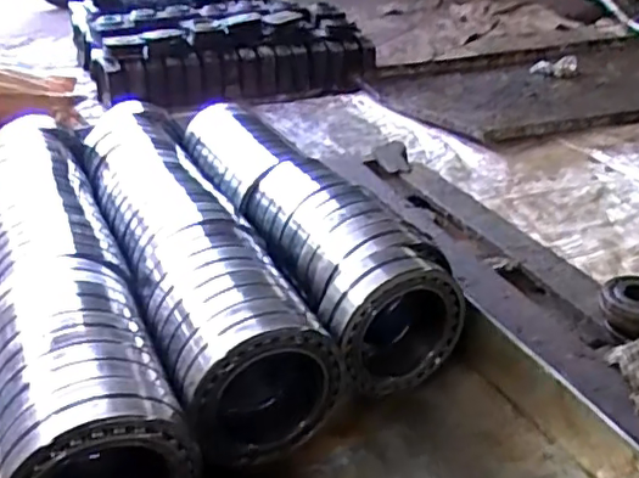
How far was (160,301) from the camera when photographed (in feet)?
3.14

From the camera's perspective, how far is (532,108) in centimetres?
265.2

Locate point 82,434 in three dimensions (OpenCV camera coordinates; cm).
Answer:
(-23.4, 19.3, 68.8)

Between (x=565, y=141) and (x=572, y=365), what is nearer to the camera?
(x=572, y=365)

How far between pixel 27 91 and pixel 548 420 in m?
1.88

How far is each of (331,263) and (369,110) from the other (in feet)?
4.96

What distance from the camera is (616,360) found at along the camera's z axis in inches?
41.34

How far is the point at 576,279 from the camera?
1292 millimetres

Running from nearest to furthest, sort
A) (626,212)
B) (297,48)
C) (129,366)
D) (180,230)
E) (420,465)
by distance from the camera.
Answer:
(129,366) < (420,465) < (180,230) < (626,212) < (297,48)

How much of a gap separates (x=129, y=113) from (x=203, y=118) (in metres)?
0.18

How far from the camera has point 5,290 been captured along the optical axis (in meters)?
0.99

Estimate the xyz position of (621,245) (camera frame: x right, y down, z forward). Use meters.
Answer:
(0.704, 0.014, 1.625)

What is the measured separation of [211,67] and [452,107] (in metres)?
0.98

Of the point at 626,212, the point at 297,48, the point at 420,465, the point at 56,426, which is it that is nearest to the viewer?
the point at 56,426

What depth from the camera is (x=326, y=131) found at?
228.7 centimetres

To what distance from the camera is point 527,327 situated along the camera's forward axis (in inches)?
45.01

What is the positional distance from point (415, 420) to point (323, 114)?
1.61 m

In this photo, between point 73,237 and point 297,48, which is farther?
point 297,48

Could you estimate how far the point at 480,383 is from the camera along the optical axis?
1.00 metres

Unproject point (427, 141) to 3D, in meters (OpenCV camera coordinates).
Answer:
(0.335, -0.302, 2.160)

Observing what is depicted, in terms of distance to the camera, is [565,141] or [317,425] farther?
[565,141]

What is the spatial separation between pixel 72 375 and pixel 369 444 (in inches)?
15.26

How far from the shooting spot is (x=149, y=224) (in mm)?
1152
